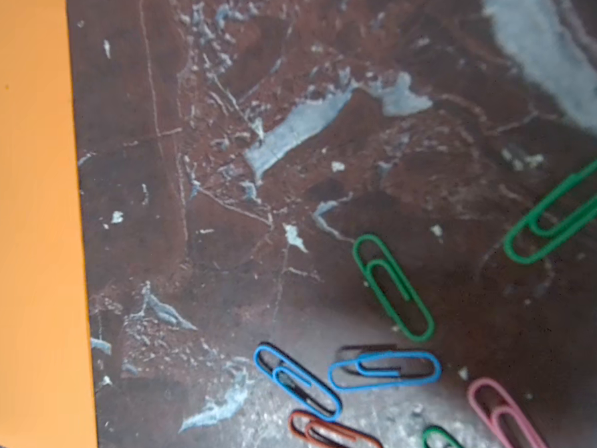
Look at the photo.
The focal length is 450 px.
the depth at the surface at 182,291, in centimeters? 14.3 centimeters
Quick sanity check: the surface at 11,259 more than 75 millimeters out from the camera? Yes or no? yes
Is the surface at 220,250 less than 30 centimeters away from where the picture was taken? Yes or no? yes
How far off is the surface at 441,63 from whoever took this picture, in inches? 4.1 inches
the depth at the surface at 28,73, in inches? 6.1 inches
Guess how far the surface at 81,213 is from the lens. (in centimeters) 15.6 centimeters
